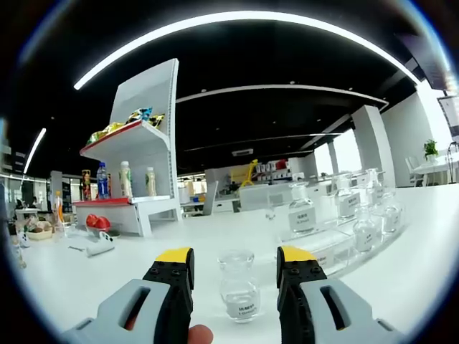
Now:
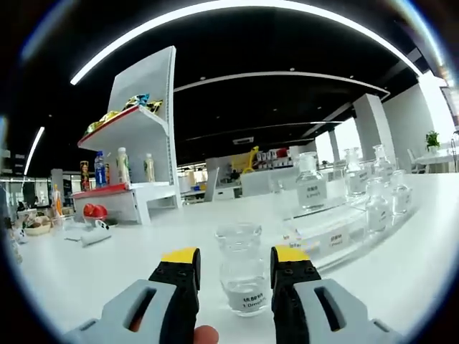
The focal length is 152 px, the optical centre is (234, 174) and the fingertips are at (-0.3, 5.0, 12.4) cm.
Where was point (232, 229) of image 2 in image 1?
[231, 256]
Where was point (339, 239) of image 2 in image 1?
[323, 260]
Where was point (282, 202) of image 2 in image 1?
[275, 226]
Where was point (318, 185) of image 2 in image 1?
[307, 212]
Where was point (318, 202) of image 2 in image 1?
[307, 227]
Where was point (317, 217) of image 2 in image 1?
[306, 240]
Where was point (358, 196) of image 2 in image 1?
[347, 219]
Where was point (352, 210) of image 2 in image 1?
[338, 234]
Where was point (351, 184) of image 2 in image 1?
[341, 209]
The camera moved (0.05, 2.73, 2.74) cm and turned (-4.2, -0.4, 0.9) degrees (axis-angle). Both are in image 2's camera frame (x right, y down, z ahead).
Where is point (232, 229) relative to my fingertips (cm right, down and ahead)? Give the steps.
In image 1: (231, 256)
Lens distortion: too large to triangulate
Depth by eye ≈ 11.6 cm
Right of the camera ≈ -0.1 cm
Down from the camera ≈ 4.5 cm
From the fingertips = (right, down, depth) - fingertips = (-0.1, 4.5, 11.6) - (-0.3, 5.0, 12.4) = (0.2, -0.5, -0.8) cm
Is that point where the fingertips would close? yes
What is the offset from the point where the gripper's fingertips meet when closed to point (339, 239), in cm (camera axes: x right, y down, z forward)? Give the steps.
In image 1: (323, 260)
Lens distortion: large, but it mostly cancels out here
Without the rotation = (323, 260) rotated by (4.2, 0.4, -0.9) degrees = (322, 245)
Disparity in x = 322 - 339 = -17 px
Pixels from centre = 322 - 234 = 88 px
Depth = (focal length × move right - pixels from centre × move ahead) / disparity = (152 × 0.05 - 88 × 2.74) / (-17) = (7.6 - 241.12) / (-17) = -233.52 / (-17) = 13.7 cm
Right of the camera ≈ 12.6 cm
Down from the camera ≈ 7.7 cm
From the fingertips = (right, down, depth) - fingertips = (12.6, 7.7, 13.7) - (-0.3, 5.0, 12.4) = (12.9, 2.7, 1.3) cm
Is that point where the fingertips would close? no
